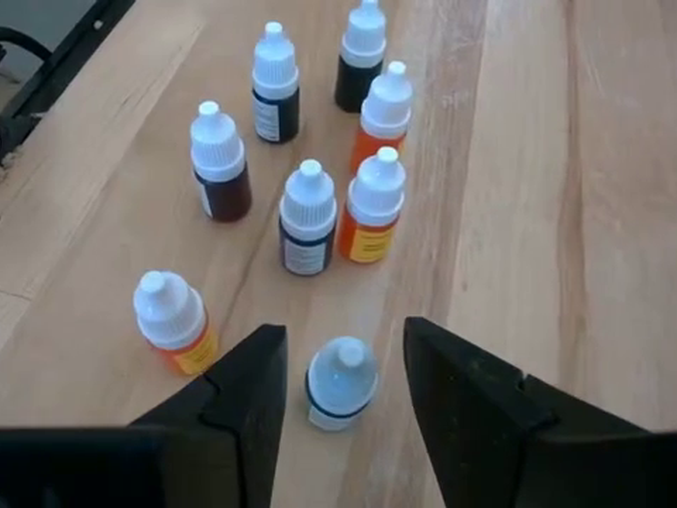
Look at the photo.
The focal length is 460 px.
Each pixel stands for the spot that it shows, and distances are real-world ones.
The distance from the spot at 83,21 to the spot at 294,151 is 5.5 inches.
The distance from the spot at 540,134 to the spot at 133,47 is 7.8 inches.
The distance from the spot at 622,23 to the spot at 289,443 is 10.8 inches.
